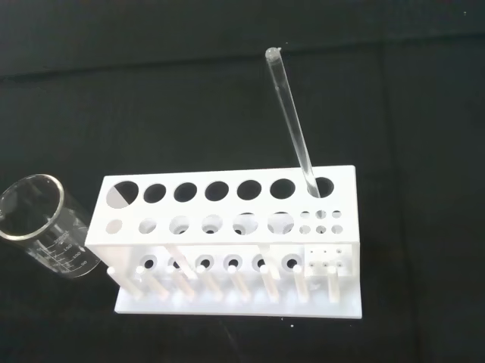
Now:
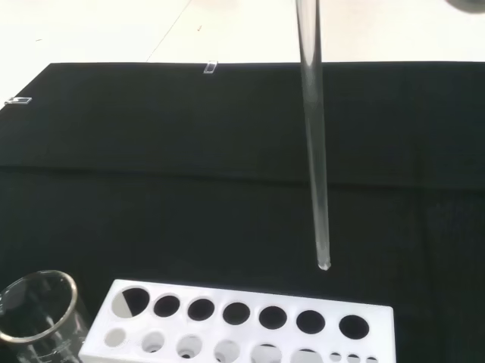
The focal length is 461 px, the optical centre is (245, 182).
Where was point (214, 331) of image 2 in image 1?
[199, 208]
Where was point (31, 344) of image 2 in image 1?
[37, 240]
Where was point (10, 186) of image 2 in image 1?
out of view
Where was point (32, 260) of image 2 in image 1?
[22, 167]
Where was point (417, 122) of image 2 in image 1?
out of view
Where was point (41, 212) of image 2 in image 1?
[18, 120]
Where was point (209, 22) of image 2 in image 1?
out of view
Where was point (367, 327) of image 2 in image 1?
[332, 186]
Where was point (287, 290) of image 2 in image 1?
[264, 163]
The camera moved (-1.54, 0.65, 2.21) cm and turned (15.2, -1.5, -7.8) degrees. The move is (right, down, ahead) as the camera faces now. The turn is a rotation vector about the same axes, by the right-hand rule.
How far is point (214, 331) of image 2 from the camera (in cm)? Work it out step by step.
Match in image 1: (199, 208)
Lens distortion: small
With the camera's turn undone = (199, 208) rotated by (-15.2, 1.5, 7.8) degrees = (197, 329)
Parallax in x = 197 - 214 = -17 px
Pixels from centre = 197 - 245 = -48 px
Depth = (focal length * move right - pixels from centre * move ahead) / parallax = (461 * (-1.54) - (-48) * 2.21) / (-17) = (-709.94 - (-106.08)) / (-17) = -603.86 / (-17) = 35.5 cm
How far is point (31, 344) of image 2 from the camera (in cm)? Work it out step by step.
Match in image 1: (37, 240)
Lens distortion: small
With the camera's turn undone = (37, 240) rotated by (-15.2, 1.5, 7.8) degrees = (24, 339)
Parallax in x = 24 - 31 = -7 px, too small to triangulate
Estimated depth: about 35.5 cm
